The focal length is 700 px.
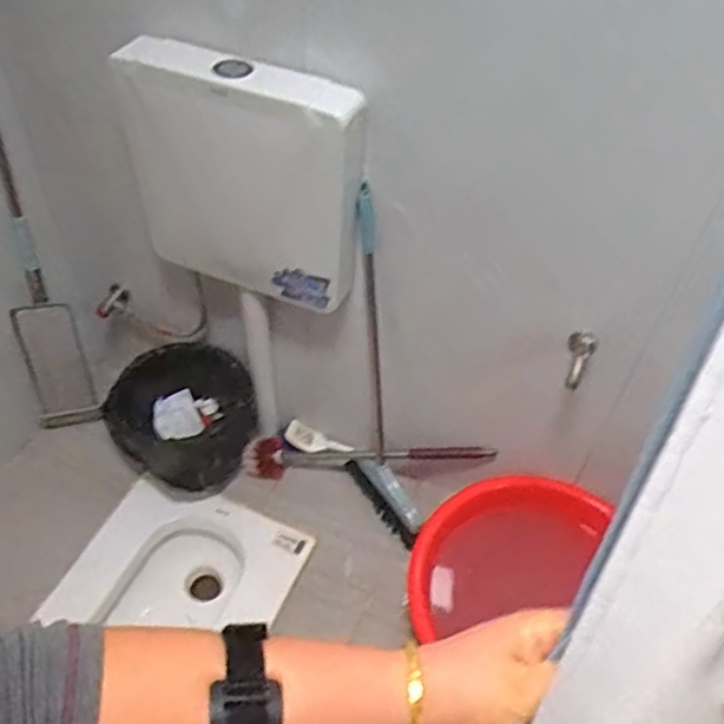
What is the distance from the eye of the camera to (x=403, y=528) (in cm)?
144.1

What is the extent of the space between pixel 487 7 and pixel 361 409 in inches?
30.37

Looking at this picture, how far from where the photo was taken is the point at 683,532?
263 mm

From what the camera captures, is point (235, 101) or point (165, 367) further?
point (165, 367)

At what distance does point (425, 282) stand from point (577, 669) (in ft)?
3.08

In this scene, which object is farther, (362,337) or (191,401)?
(191,401)

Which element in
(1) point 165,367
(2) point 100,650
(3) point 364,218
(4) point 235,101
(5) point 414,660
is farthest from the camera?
(1) point 165,367

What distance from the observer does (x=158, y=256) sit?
1.31 m

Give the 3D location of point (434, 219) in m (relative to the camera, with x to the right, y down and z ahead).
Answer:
(0.116, -0.228, 1.129)

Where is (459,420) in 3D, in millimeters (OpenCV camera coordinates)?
(187, 112, 1354)

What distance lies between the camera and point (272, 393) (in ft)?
4.88

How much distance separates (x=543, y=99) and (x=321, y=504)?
2.923 feet

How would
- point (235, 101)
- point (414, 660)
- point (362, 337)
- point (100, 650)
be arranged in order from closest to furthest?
point (100, 650) → point (414, 660) → point (235, 101) → point (362, 337)

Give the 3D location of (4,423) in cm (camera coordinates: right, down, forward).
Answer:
(-75.3, 13.0, 148.2)

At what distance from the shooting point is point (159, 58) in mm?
1058

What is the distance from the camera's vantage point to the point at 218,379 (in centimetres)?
144.1

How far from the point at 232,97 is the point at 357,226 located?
27.3cm

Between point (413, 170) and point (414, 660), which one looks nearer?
point (414, 660)

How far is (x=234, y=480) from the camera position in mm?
1492

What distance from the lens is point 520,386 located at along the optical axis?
1.31 m

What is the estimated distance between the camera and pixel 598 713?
30.8 cm

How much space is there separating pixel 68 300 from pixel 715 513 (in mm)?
1344

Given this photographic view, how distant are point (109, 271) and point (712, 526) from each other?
128.8cm
